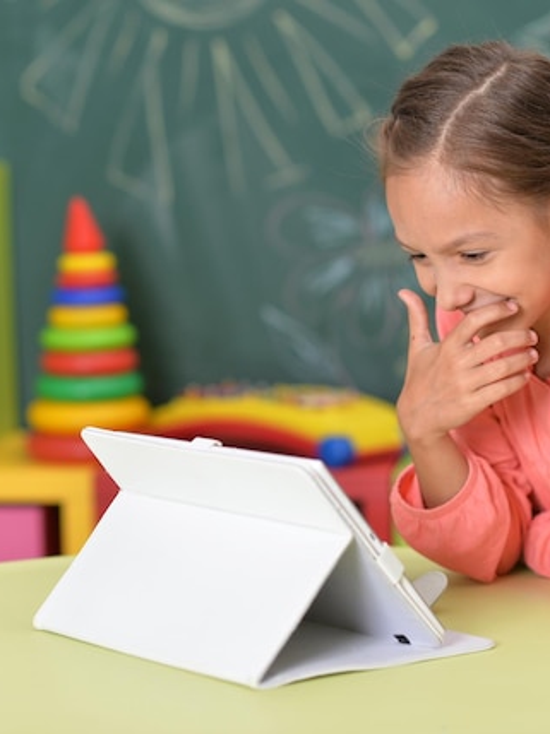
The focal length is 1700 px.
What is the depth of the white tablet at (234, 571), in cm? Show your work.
Edge pixels: (86, 539), (493, 646)
True size ≈ 28.1 cm
Size in pixels = √((493 - 86)² + (646 - 539)²) = 421 px
Distance from the camera = focal length × true size / size in pixels = 1700 × 28.1 / 421 = 113.5 cm
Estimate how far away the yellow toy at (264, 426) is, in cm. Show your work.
Edge pixels: (155, 408), (402, 449)
True size ≈ 36.6 cm
Size in pixels = √((402 - 155)² + (449 - 408)²) = 250 px
Distance from the camera = focal length × true size / size in pixels = 1700 × 36.6 / 250 = 248.9 cm
